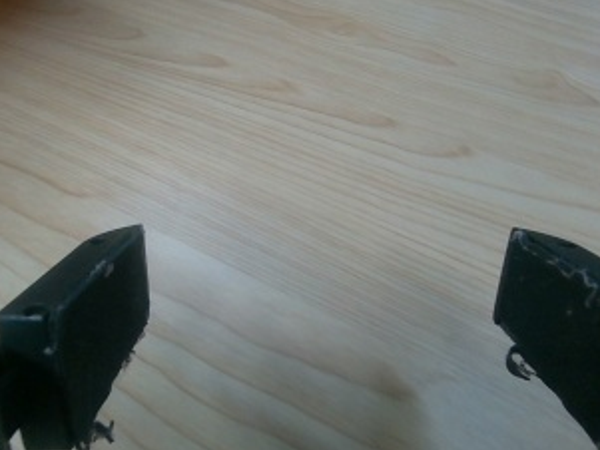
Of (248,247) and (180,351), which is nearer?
(180,351)

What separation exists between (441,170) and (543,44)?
125 mm

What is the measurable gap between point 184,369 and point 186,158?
0.085 metres

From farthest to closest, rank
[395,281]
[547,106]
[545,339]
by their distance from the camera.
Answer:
[547,106]
[395,281]
[545,339]

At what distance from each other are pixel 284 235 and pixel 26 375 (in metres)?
0.102

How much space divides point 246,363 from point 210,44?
0.165 metres

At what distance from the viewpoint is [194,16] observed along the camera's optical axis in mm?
234

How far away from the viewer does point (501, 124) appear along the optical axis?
202 millimetres

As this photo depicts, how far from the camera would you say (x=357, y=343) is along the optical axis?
0.134m

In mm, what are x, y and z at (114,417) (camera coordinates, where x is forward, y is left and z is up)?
(115, 51, -53)

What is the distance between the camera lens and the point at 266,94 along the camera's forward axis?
20.0 cm

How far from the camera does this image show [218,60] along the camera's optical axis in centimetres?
21.3

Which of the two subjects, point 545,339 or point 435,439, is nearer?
point 545,339

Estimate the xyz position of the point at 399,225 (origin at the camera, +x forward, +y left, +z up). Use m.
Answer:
(0.162, -0.037, 0.000)

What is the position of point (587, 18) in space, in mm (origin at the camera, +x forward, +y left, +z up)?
(264, -169, 122)

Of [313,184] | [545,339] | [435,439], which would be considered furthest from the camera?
[313,184]

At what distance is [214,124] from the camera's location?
0.609 feet

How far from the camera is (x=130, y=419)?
0.376 feet

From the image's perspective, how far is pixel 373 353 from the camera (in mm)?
132

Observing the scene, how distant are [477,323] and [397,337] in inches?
1.08

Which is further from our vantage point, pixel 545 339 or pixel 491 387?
pixel 491 387

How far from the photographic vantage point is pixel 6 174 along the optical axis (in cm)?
16.0

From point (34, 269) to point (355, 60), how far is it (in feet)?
0.569
